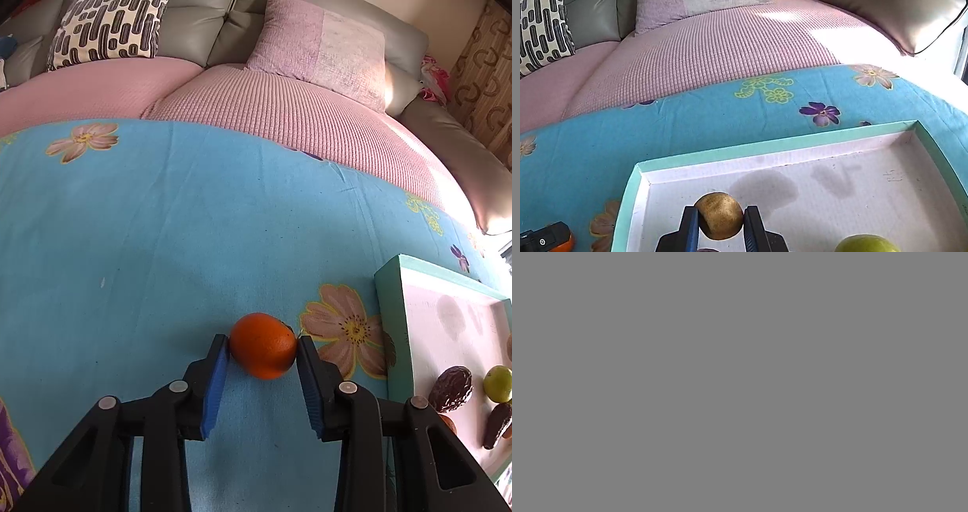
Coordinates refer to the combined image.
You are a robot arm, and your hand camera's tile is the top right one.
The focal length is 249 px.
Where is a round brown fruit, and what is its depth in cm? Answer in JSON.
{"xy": [720, 224], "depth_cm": 11.4}
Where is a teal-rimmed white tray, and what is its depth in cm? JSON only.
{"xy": [760, 145], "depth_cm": 21.7}
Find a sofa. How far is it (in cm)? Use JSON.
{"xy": [699, 54], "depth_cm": 43.4}
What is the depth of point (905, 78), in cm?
28.6
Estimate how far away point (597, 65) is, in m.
0.676
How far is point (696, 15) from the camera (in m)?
0.618
